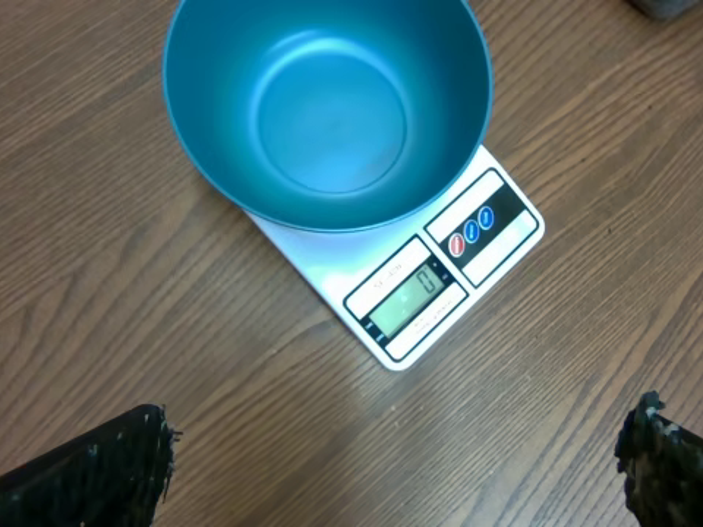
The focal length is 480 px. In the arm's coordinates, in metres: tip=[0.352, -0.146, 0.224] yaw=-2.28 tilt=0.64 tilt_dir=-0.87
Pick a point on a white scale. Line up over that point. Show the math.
White scale: pixel (399, 275)
Going straight down, the gripper lands at: (358, 373)
Offset right in the image: about 0.023 m
Offset up in the image: about 0.063 m
Image right, in the arm's axes = (cos(yaw), sin(yaw)) = (cos(-2.28), sin(-2.28)) = (-0.651, -0.759)
Image up, in the arm's axes = (-sin(yaw), cos(yaw)) = (0.759, -0.651)
Move = offset right * image right + offset up * image up = 0.023 * (-0.651, -0.759) + 0.063 * (0.759, -0.651) = (0.033, -0.058) m
New position = tip + move = (0.352, -0.146) + (0.033, -0.058) = (0.385, -0.204) m
Distance to move = sqrt(0.033^2 + (-0.058)^2) = 0.067 m
Lined up already (within 0.02 m)? 0.067 >= 0.02, so no
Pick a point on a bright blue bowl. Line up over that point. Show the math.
Bright blue bowl: pixel (328, 92)
Going straight down, the gripper lands at: (358, 373)
Offset right in the image: about -0.027 m
Offset up in the image: about 0.179 m
Image right, in the arm's axes = (cos(yaw), sin(yaw)) = (cos(-2.28), sin(-2.28)) = (-0.651, -0.759)
Image up, in the arm's axes = (-sin(yaw), cos(yaw)) = (0.759, -0.651)
Move = offset right * image right + offset up * image up = -0.027 * (-0.651, -0.759) + 0.179 * (0.759, -0.651) = (0.153, -0.096) m
New position = tip + move = (0.352, -0.146) + (0.153, -0.096) = (0.505, -0.242) m
Distance to move = sqrt(0.153^2 + (-0.096)^2) = 0.181 m
Lined up already (within 0.02 m)? 0.181 >= 0.02, so no
